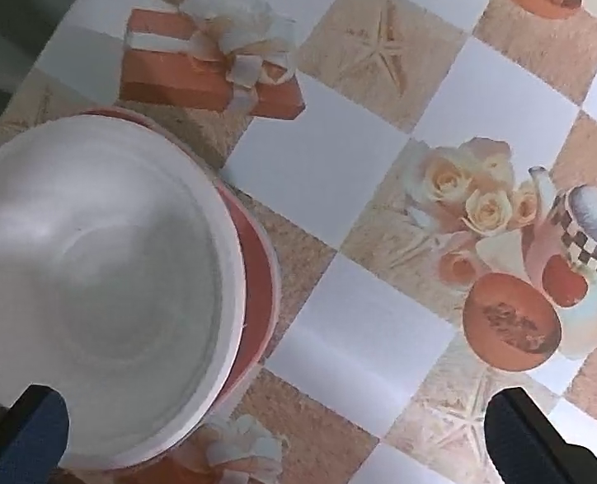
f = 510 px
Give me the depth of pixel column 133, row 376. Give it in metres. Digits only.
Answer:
0.21
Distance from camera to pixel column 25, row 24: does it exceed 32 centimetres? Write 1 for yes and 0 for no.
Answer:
1
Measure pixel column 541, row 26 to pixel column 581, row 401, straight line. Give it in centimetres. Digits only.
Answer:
18
